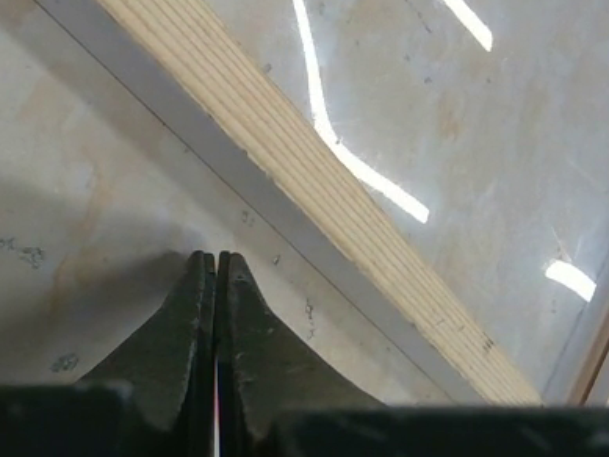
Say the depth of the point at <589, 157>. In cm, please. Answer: Roughly 27.2 cm.
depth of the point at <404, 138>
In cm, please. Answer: It's 19.2 cm away.
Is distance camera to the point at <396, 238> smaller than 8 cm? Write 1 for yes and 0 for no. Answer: 0
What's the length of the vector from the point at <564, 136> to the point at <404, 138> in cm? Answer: About 9.1 cm apart.
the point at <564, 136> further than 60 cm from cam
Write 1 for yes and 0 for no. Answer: 0
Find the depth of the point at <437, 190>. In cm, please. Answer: I'd say 20.8 cm.
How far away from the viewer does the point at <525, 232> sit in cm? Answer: It's about 24.9 cm away.
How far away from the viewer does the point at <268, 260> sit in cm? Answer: The depth is 16.6 cm.
